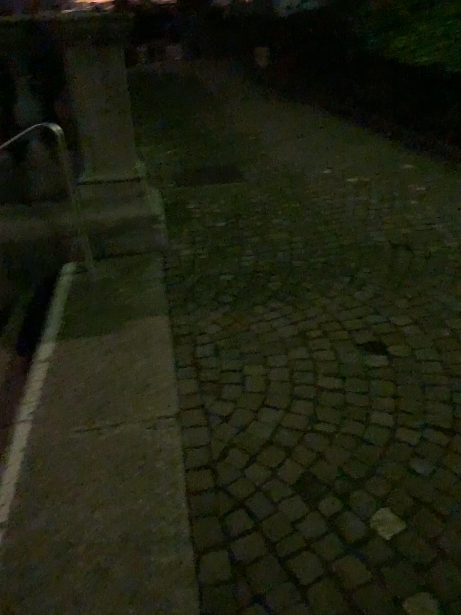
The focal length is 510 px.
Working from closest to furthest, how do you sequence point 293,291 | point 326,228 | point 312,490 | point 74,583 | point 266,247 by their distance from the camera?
point 74,583 < point 312,490 < point 293,291 < point 266,247 < point 326,228

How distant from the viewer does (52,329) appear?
270 centimetres

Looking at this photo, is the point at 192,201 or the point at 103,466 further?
the point at 192,201

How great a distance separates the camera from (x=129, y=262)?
334 cm

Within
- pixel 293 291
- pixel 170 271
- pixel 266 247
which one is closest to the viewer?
pixel 293 291

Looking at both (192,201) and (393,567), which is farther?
(192,201)

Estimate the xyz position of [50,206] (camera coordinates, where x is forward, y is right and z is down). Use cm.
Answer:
(337, -119, -63)

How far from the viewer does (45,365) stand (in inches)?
95.1

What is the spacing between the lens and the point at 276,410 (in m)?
2.04

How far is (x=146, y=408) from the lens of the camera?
2.08 meters

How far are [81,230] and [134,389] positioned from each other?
158cm

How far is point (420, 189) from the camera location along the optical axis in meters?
4.27

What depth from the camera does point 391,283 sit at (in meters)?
2.89

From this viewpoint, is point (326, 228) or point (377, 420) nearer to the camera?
point (377, 420)

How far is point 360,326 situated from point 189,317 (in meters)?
0.89

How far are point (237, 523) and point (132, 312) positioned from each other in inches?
58.5

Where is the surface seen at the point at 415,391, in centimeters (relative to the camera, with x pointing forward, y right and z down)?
(208, 76, 37)

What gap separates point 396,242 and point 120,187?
1.88m

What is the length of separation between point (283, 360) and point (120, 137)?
1.89 meters

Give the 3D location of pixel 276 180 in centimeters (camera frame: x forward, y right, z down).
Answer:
(467, 43, -111)

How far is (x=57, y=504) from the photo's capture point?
168 cm

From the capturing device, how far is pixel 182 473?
1.77 metres

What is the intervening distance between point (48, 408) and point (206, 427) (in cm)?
70
